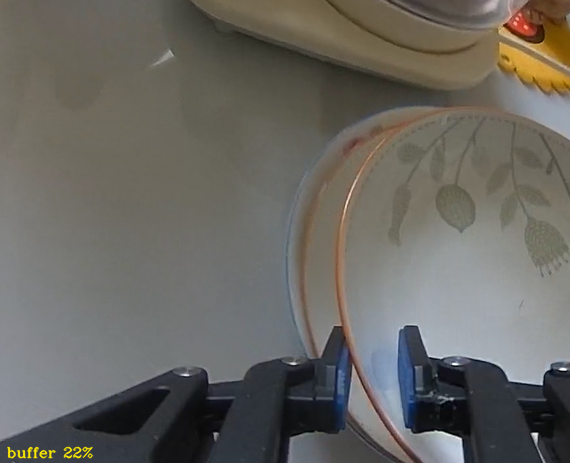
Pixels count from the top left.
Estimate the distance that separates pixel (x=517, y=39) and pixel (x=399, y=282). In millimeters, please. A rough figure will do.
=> 313 millimetres.
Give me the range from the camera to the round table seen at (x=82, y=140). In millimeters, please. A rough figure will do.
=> 234 millimetres.
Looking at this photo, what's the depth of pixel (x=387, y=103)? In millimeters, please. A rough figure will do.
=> 304 millimetres.
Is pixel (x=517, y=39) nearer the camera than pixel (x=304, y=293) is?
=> No.
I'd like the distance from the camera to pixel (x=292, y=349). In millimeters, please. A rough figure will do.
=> 232 millimetres.
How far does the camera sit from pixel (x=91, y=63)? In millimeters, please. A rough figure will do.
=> 254 millimetres.
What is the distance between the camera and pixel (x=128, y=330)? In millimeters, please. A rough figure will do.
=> 213 millimetres.
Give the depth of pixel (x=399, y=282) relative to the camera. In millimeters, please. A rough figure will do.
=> 187 millimetres.
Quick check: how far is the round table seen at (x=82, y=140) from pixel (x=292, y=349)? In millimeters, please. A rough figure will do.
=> 146 millimetres.
